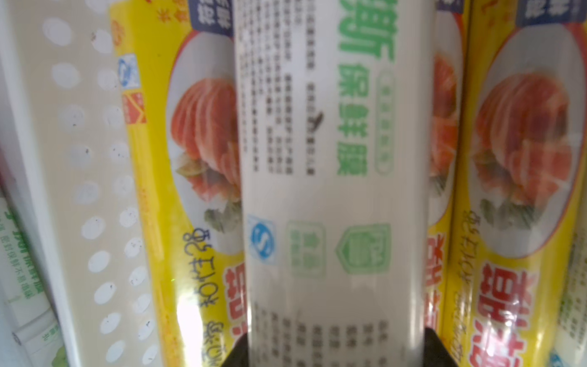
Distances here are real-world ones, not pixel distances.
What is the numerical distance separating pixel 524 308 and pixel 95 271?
0.567 ft

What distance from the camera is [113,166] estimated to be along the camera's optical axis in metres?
0.138

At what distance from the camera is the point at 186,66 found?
85 mm

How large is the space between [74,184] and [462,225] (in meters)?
0.154

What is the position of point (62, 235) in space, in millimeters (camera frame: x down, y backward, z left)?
(20, -129, 94)

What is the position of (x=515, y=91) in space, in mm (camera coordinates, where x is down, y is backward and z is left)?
(-25, -76, -66)

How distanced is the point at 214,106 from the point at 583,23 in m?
0.106

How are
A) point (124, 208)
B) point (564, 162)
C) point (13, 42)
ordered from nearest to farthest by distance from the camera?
point (564, 162), point (13, 42), point (124, 208)

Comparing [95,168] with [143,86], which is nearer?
[143,86]

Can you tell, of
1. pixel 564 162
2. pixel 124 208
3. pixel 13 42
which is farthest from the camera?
pixel 124 208

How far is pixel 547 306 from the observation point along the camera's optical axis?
3.28 inches

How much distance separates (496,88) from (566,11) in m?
0.024

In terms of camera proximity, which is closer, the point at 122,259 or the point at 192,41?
the point at 192,41

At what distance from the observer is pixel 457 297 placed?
9.7 centimetres

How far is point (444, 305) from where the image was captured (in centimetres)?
10.2

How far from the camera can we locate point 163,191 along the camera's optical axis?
9.0 cm

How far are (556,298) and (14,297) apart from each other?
0.382 m

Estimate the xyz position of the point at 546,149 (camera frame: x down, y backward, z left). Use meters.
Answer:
(-0.009, -0.074, -0.075)

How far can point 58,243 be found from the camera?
0.129 m

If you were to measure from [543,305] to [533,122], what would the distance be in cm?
5.7

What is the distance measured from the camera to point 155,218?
0.092 m

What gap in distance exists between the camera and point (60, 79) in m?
0.123

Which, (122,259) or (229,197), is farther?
(122,259)
